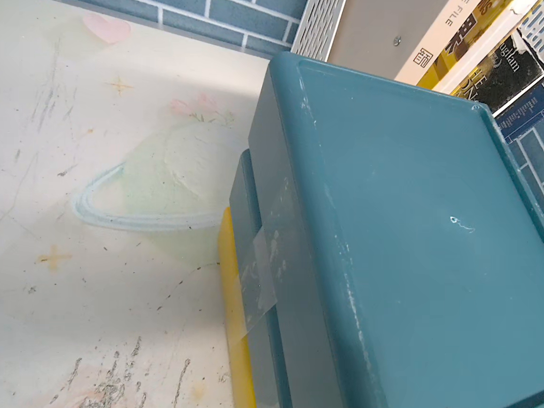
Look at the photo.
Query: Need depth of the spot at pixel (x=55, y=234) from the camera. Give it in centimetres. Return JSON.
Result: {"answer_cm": 34}
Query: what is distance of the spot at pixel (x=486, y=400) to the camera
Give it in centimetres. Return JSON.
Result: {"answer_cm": 12}
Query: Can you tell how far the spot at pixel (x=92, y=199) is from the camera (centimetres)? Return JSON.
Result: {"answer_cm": 37}
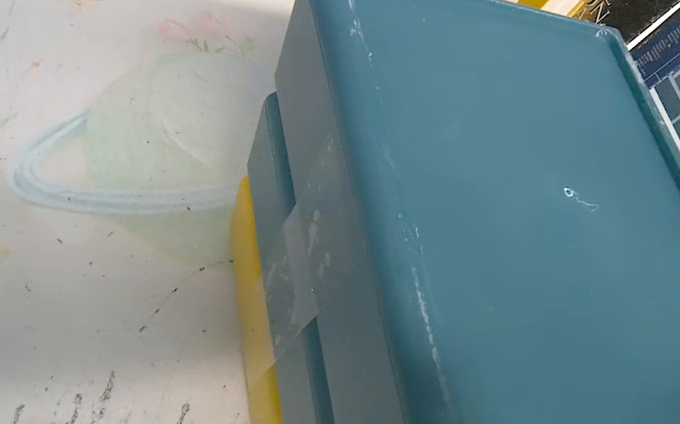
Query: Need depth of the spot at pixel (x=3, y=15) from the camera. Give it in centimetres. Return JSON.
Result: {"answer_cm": 41}
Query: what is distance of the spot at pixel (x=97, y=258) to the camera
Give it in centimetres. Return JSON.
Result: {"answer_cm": 35}
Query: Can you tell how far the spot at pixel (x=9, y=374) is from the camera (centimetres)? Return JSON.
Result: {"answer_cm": 31}
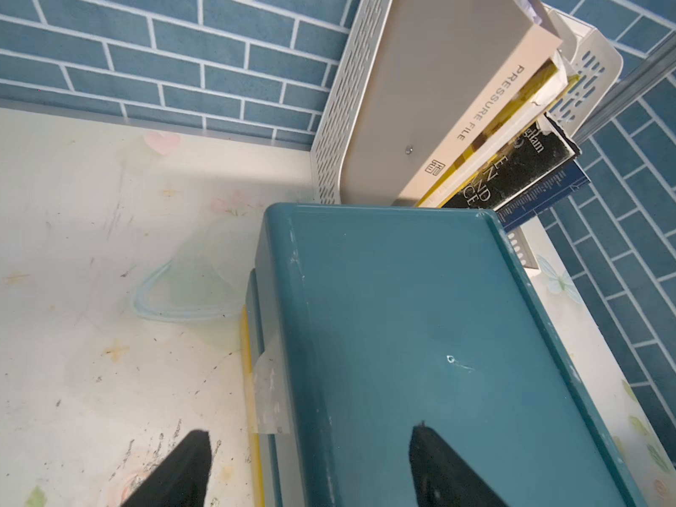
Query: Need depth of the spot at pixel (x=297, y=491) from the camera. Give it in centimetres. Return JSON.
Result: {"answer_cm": 12}
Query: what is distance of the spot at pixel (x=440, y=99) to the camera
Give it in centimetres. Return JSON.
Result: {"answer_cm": 26}
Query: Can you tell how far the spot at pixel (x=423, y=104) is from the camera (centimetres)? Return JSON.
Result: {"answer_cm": 27}
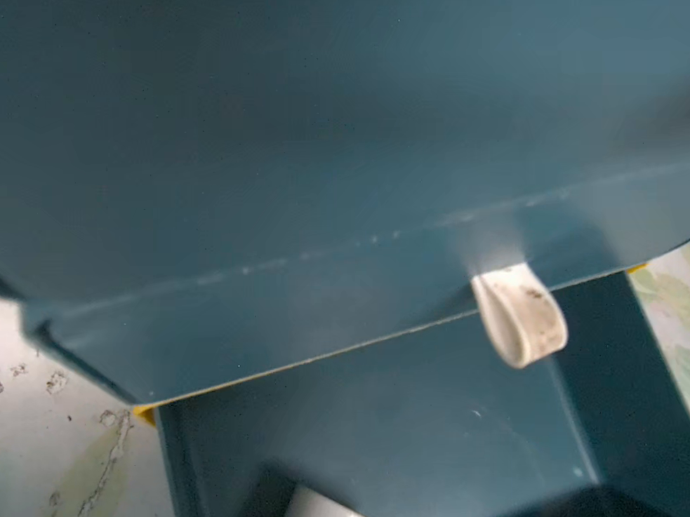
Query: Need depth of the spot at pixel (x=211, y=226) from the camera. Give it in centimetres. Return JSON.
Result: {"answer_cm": 5}
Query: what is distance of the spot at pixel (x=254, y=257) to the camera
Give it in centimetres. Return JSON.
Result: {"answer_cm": 6}
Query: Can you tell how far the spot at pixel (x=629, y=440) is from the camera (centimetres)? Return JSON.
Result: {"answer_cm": 20}
